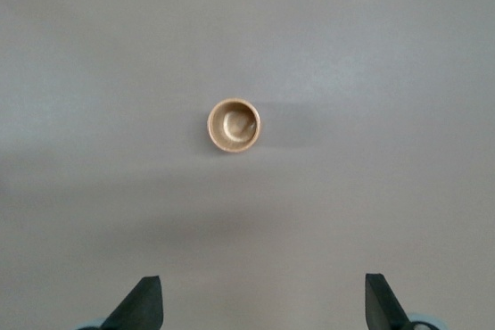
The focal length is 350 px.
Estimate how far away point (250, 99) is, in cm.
64.2
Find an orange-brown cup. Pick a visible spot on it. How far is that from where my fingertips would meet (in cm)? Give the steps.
Where the fingertips would meet: at (264, 280), depth ≈ 16.4 cm
Orange-brown cup: at (234, 121), depth ≈ 63.4 cm
Forward = object depth − fingertip depth = 63.4 − 16.4 = 47.0 cm
Right of the fingertips ≈ -8.6 cm
Down from the fingertips ≈ -12.0 cm
Total distance = √(forward² + right² + down²) = √(47.0² + (-8.6)² + (-12.0)²) = 49.3 cm
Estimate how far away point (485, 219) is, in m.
0.686
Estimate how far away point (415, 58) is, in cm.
64.3
